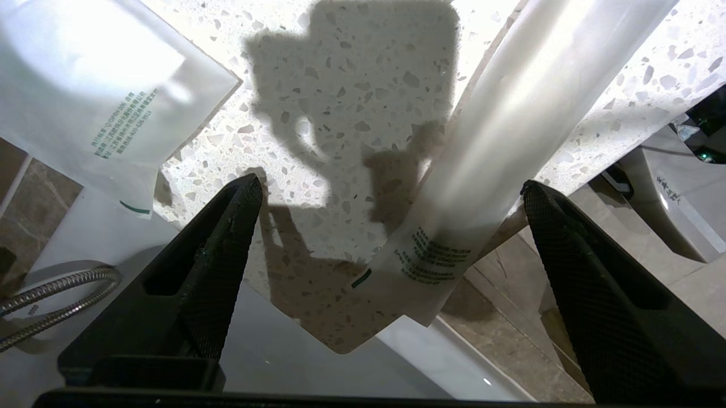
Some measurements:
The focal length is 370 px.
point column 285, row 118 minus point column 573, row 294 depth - 0.033 meters
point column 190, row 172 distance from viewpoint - 0.135 meters
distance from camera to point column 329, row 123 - 0.123 meters
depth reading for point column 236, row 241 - 0.099 meters
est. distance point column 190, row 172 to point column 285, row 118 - 0.042 meters
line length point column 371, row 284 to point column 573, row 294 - 0.073 meters
